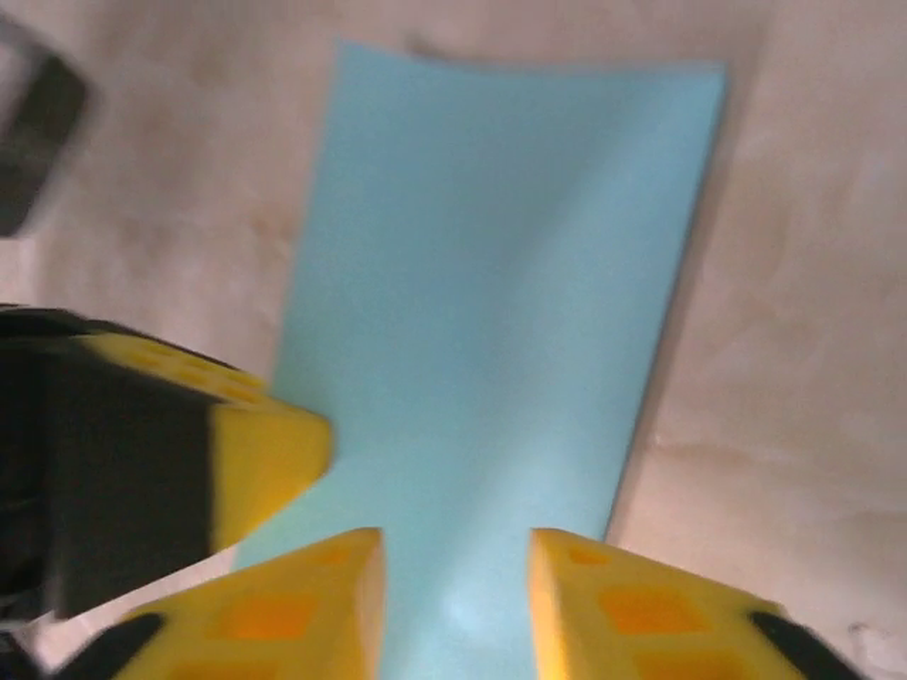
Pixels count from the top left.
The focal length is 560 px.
Q1. How much reach is still needed along the approach axis to get level with the paper at x=499, y=220 (centimeters)? Roughly is fine. Format: JSON
A1. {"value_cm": 8}

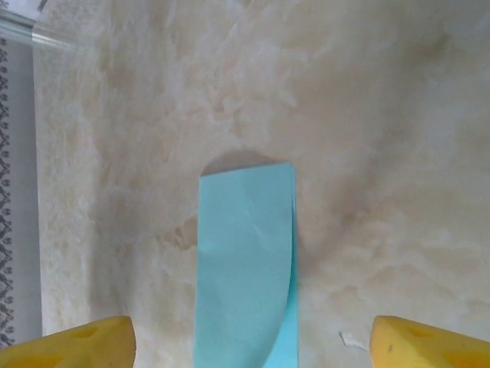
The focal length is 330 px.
Q2. How much reach is still needed along the approach axis to get level with the paper at x=246, y=317 (centimeters)? Roughly is fine. Format: JSON
A2. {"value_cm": 11}

